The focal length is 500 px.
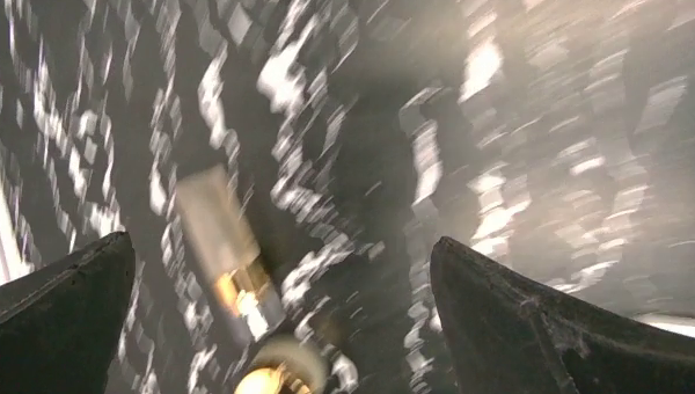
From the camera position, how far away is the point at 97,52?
0.351 meters

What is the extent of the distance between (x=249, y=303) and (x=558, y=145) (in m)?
0.240

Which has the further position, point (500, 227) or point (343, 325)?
point (343, 325)

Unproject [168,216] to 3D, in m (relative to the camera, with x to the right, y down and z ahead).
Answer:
(-0.138, 0.015, 0.374)

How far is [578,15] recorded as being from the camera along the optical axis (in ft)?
0.991

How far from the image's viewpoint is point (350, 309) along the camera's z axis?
1.209ft

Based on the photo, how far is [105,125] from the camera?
0.364 meters

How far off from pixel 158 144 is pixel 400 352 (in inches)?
9.24

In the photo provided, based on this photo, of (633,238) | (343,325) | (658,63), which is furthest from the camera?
(343,325)

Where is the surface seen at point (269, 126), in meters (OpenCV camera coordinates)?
(-0.055, -0.049, 0.345)

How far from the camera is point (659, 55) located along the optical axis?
0.301m

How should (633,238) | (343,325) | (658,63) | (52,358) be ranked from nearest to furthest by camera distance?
(52,358) < (658,63) < (633,238) < (343,325)

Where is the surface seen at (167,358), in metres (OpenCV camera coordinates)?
(-0.150, 0.135, 0.405)

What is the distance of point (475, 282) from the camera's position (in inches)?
4.69

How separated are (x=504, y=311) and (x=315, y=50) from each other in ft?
0.853

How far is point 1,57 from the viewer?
364mm

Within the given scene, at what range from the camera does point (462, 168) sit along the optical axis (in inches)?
13.09

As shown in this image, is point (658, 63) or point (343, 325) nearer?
point (658, 63)

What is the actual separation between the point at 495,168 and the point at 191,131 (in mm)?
210

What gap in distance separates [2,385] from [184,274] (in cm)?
31.7

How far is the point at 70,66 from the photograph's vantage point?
0.357m

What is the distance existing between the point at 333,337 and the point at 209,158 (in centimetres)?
16.1

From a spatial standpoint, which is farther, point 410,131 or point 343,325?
point 343,325
